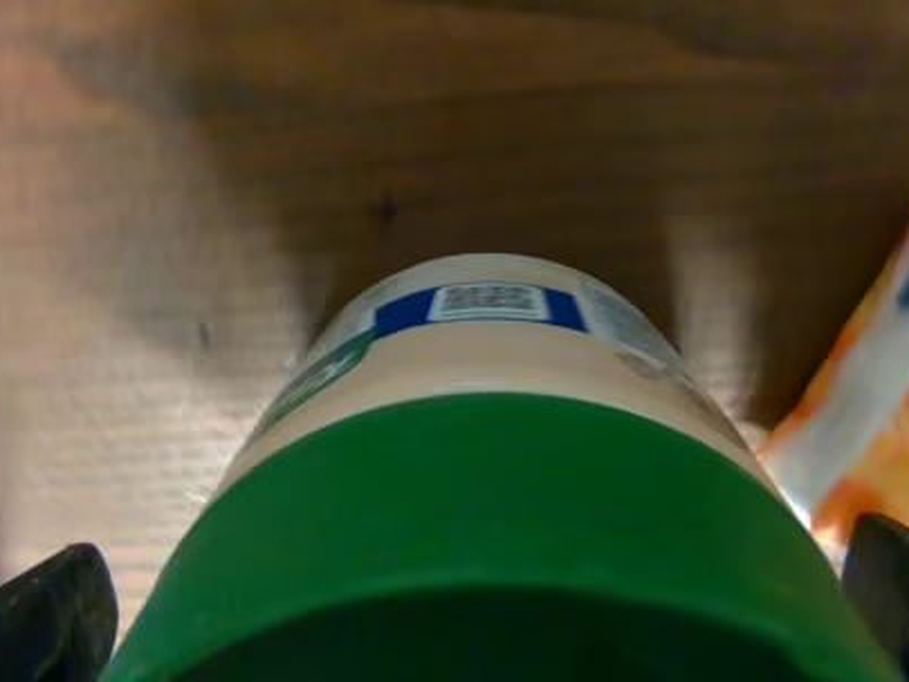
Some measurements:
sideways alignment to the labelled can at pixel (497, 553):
Right 0.3 centimetres
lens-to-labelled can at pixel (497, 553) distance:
5.1 centimetres
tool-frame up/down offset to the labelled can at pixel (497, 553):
Up 3.6 centimetres
